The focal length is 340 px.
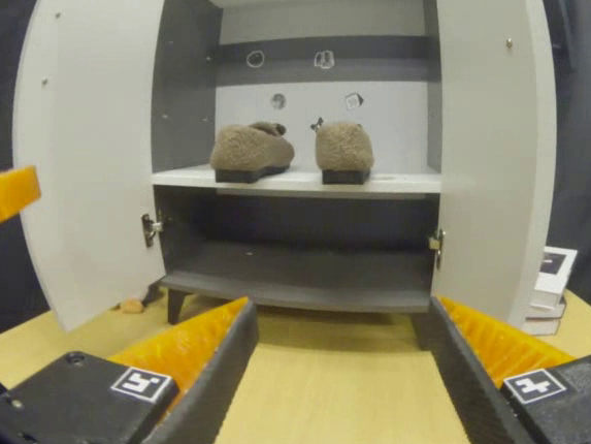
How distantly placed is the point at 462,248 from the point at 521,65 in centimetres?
21.2

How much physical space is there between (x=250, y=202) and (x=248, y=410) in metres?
0.499

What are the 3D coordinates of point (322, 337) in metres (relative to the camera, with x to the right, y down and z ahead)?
(0.040, 0.230, 0.546)

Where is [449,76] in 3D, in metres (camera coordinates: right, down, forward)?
(0.184, -0.196, 0.331)

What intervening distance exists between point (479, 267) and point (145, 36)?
58.7 cm

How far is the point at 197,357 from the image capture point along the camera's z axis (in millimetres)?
108

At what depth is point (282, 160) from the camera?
0.514 m

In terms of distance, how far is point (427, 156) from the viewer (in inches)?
24.98

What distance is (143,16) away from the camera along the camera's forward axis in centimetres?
39.7

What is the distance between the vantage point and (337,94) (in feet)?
2.127

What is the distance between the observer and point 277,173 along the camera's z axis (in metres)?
0.508

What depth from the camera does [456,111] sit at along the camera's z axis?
31.5 centimetres

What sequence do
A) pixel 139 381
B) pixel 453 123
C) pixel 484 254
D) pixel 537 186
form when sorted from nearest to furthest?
pixel 139 381, pixel 537 186, pixel 484 254, pixel 453 123

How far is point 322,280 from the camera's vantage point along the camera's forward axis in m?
0.533

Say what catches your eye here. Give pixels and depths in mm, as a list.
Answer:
- dark bottom shelf (297, 290): 498 mm
- light wooden floor (338, 423): 343 mm

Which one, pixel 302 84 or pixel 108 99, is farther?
pixel 302 84

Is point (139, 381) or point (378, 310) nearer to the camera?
point (139, 381)

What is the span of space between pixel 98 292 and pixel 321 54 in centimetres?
66.6
